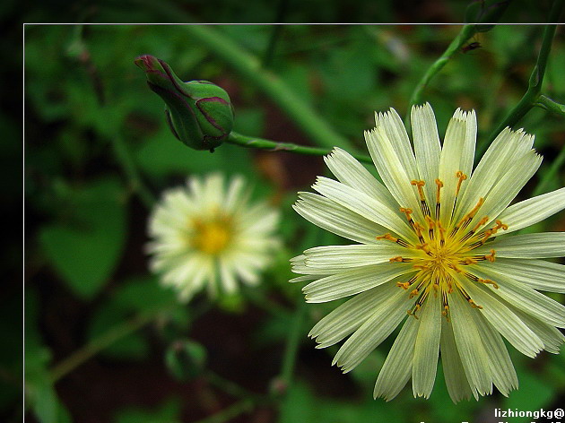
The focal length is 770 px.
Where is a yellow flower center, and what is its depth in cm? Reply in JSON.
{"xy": [443, 250], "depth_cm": 7.0}
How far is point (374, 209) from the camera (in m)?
0.065
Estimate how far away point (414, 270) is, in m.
0.068
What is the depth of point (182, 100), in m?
0.063
